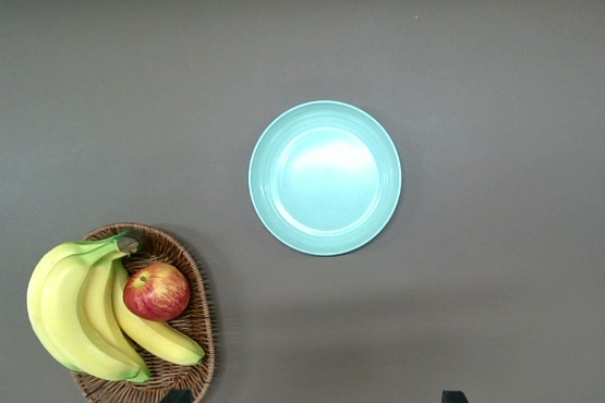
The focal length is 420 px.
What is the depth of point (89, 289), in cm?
50.9
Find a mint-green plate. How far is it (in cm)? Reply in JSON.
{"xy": [325, 170], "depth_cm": 55.9}
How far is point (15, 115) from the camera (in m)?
0.579
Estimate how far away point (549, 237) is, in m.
0.561
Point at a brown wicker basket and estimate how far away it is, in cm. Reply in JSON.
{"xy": [126, 401], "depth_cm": 58.5}
